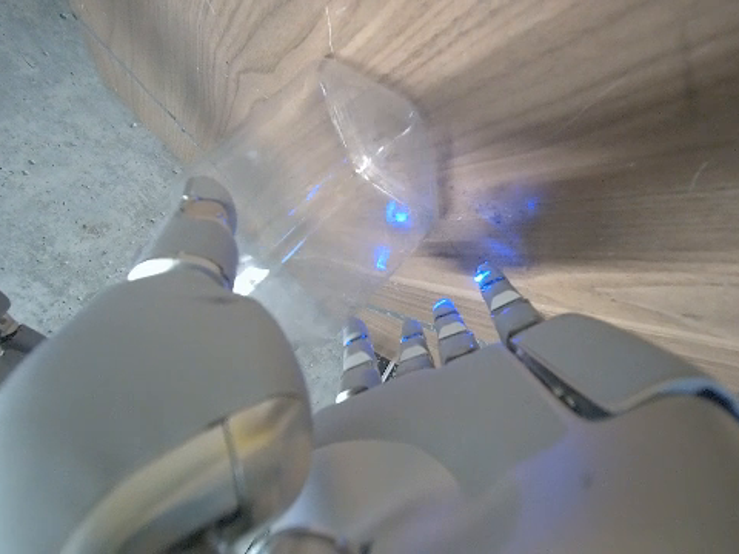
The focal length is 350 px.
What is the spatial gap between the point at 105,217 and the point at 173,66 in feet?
1.341

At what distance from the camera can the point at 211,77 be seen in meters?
0.293

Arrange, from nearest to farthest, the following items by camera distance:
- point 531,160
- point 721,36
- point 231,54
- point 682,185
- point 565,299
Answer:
point 721,36 < point 682,185 < point 531,160 < point 565,299 < point 231,54

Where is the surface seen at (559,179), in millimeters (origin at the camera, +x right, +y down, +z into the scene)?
(80, -37, 139)

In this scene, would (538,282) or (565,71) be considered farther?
(538,282)

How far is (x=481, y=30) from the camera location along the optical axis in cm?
11.9

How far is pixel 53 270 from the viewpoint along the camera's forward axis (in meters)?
0.605

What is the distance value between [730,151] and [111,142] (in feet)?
2.515

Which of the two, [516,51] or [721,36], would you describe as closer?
[721,36]

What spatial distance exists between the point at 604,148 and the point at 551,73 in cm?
3.1

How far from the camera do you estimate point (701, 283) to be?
0.125 m

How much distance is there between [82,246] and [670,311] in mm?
776

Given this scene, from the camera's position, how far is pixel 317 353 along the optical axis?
843mm

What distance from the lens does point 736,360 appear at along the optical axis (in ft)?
0.454

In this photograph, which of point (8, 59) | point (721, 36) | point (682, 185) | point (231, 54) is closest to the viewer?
point (721, 36)

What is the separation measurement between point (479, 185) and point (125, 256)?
676 mm

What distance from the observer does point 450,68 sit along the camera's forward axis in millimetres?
138

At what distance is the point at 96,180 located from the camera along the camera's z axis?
24.29 inches

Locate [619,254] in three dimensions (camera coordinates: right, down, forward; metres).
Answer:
(0.110, -0.009, 0.142)

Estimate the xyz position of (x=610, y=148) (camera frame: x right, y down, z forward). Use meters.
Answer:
(0.086, -0.042, 0.116)

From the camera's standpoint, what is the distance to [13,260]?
0.582 metres

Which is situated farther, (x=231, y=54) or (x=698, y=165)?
(x=231, y=54)

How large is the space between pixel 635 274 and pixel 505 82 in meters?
0.095
